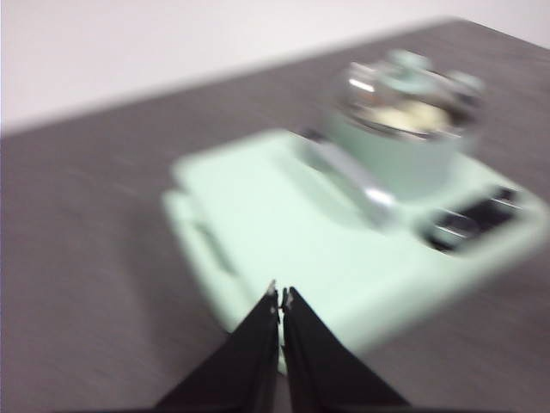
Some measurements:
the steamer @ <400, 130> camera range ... 388 millimetres.
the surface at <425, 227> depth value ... 402 millimetres.
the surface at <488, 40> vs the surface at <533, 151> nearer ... The surface at <533, 151>.
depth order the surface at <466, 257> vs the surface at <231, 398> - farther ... The surface at <466, 257>.
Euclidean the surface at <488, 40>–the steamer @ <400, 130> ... 742 millimetres.
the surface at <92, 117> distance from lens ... 710 millimetres.
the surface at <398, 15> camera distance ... 978 millimetres.
